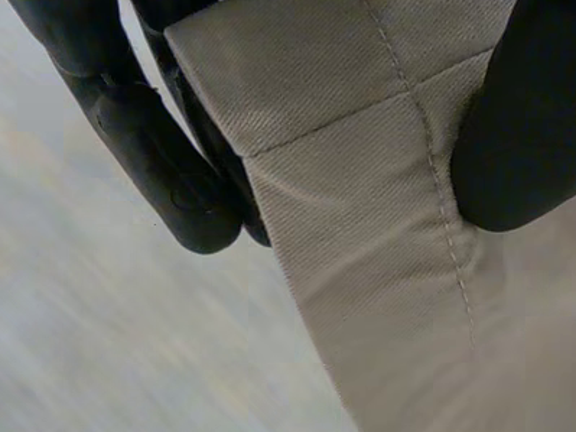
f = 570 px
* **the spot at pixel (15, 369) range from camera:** 0.528 m.
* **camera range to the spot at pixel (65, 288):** 0.533 m.
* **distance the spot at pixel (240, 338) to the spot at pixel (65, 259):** 0.175 m.
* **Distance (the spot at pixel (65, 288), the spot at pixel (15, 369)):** 0.086 m.
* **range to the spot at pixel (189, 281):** 0.542 m.
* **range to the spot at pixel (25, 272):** 0.531 m.
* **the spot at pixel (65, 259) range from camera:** 0.534 m.
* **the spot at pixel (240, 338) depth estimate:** 0.544 m.
